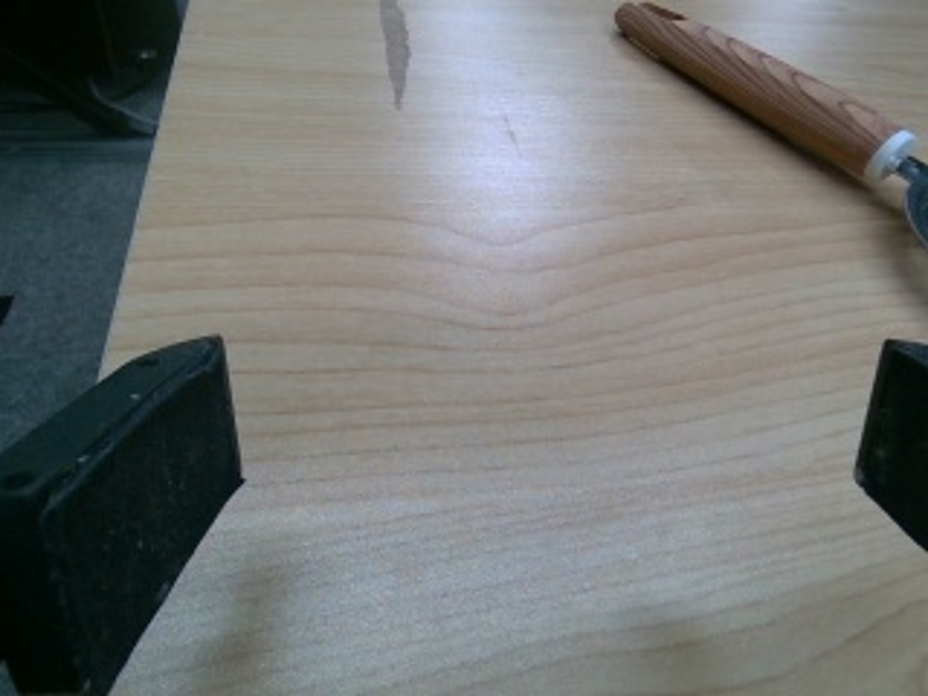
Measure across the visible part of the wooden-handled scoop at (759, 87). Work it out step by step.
Physical size ≈ 2.0 cm
Edges: (747, 111), (776, 58)
Apparent size = sqrt((776 - 747)^2 + (111 - 58)^2) = 60 px
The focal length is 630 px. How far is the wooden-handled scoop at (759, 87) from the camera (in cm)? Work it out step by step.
Distance from the camera = focal length * physical size / apparent size = 630 * 2.0 / 60 = 21.0 cm
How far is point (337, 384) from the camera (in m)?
0.13
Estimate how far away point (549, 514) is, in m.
0.12
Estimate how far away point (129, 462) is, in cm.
6.4
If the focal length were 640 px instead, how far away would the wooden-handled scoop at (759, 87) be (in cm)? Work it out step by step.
Distance from the camera = focal length * physical size / apparent size = 640 * 2.0 / 60 = 21.3 cm
